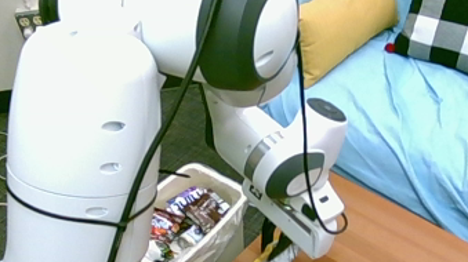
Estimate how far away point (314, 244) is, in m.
0.916
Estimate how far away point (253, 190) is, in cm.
98.6
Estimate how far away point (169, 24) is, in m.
0.389
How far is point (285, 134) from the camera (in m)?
0.781
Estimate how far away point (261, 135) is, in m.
0.779
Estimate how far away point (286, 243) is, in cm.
98.0
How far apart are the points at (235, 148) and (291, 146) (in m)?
0.085
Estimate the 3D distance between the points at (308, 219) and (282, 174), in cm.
15.5
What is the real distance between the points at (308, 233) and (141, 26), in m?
0.570
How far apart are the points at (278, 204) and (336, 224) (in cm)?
11.0
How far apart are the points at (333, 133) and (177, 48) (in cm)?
43.8
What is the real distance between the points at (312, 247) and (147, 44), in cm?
57.0
